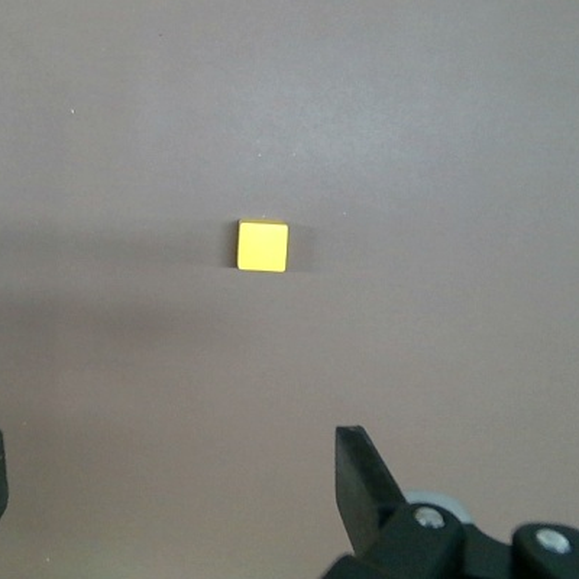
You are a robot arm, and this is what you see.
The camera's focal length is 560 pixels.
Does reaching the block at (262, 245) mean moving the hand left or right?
right

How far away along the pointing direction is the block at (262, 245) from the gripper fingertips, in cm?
42.8 centimeters

